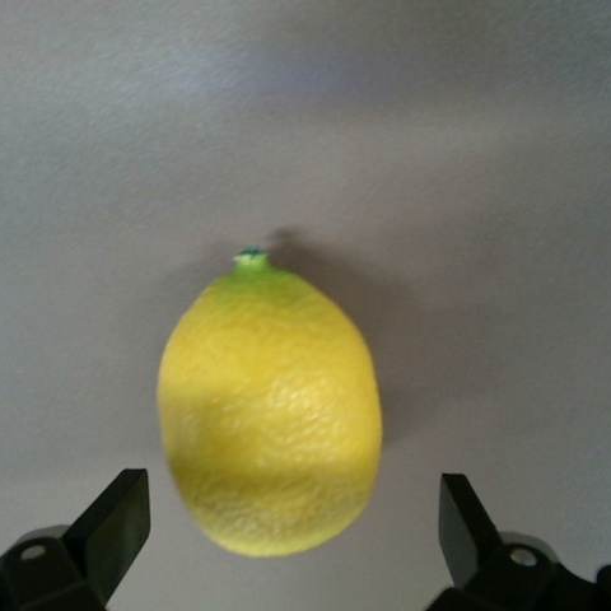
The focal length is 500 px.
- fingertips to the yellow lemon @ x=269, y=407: 6.5 cm
